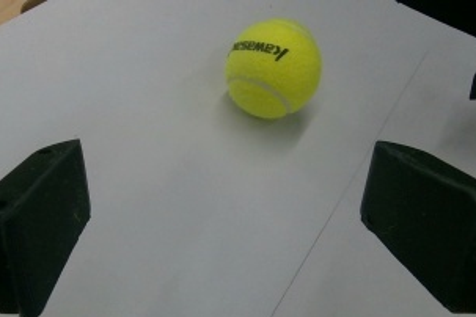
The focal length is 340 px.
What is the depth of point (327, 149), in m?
0.26
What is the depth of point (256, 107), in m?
0.23
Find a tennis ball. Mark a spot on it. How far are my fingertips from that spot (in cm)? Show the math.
Where the fingertips would meet: pixel (218, 173), depth ≈ 10.8 cm
Tennis ball: pixel (274, 63), depth ≈ 21.3 cm
Forward = object depth − fingertip depth = 21.3 − 10.8 = 10.5 cm
Right of the fingertips ≈ 3.9 cm
Down from the fingertips ≈ -7.4 cm
Distance = √(forward² + right² + down²) = √(10.5² + 3.9² + (-7.4)²) = 13.4 cm
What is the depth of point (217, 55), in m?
0.29
